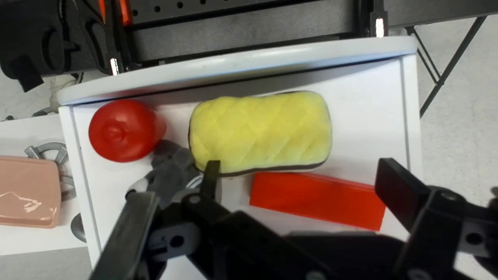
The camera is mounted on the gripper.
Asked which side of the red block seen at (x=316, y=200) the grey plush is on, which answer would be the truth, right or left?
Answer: left
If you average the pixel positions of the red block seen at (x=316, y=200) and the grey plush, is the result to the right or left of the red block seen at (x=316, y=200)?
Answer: left
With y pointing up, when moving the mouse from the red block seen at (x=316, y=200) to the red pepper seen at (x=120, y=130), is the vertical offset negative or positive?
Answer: positive
